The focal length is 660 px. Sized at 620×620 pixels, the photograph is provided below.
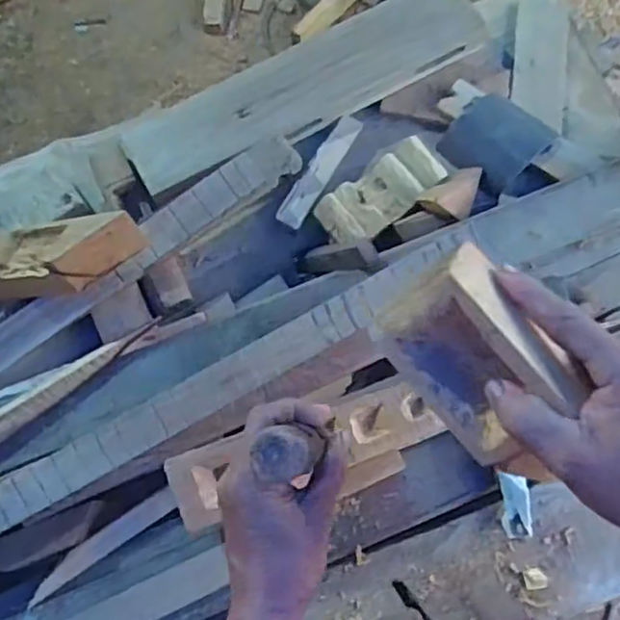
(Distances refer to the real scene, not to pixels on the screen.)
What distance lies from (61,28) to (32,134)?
36.5 cm

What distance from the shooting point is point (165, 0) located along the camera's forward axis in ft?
5.95

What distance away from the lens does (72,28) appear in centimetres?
178.0

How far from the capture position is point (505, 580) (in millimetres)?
625

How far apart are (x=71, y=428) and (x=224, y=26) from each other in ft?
4.50

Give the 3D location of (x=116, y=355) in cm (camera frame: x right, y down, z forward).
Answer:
(-19.9, 4.7, 68.2)

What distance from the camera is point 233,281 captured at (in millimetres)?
765

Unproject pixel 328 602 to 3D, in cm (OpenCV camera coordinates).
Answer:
(1.7, 27.1, 61.4)

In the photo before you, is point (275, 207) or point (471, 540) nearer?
point (471, 540)

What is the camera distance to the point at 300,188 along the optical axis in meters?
0.78

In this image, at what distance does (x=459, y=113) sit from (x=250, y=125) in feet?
0.83

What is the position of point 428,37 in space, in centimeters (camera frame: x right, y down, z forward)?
(15.0, -34.4, 83.4)

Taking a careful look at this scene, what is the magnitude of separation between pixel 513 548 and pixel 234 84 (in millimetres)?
612

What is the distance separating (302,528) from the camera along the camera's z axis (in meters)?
0.39

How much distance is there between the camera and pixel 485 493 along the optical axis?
0.64 meters

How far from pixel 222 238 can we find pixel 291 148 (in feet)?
0.43

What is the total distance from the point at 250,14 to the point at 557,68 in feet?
3.70

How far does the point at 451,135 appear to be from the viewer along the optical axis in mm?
811

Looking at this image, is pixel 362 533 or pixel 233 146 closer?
pixel 362 533

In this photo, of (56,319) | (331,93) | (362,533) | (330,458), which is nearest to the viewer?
(330,458)

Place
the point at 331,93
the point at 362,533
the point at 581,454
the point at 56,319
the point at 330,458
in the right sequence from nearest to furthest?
1. the point at 581,454
2. the point at 330,458
3. the point at 362,533
4. the point at 56,319
5. the point at 331,93

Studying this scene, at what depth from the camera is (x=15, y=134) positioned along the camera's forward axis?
1639 millimetres

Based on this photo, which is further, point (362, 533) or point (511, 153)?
point (511, 153)
